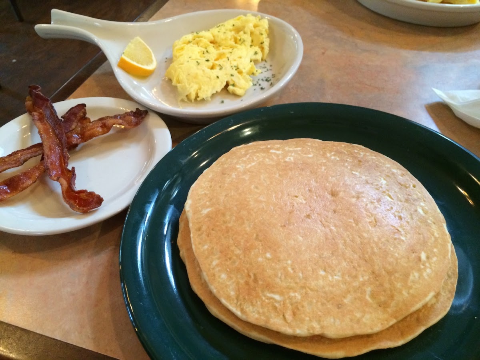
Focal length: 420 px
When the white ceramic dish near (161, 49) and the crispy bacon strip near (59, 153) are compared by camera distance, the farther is the white ceramic dish.
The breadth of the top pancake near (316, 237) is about 185 millimetres.
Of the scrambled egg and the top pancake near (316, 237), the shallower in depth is the top pancake.
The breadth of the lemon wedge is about 38 millimetres.
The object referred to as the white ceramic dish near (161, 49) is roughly 280 millimetres long.
